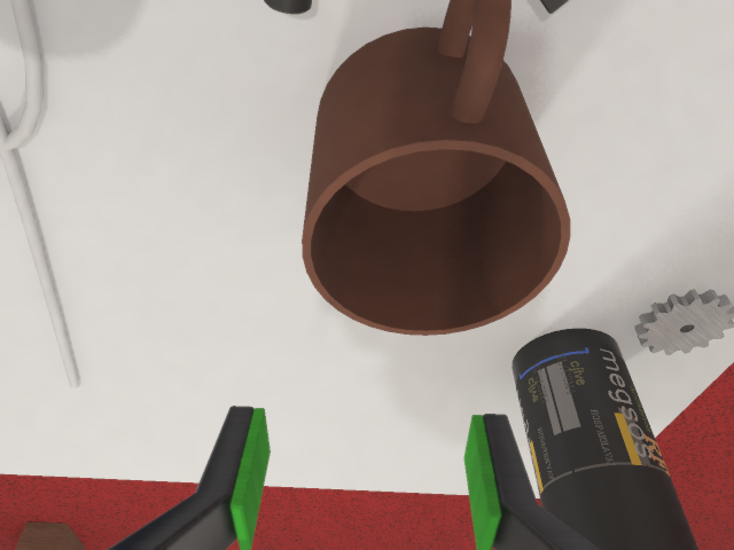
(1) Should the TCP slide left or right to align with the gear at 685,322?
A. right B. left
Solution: A
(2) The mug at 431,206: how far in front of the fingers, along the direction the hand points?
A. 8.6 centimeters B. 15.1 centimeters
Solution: B
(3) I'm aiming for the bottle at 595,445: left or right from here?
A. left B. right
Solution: B
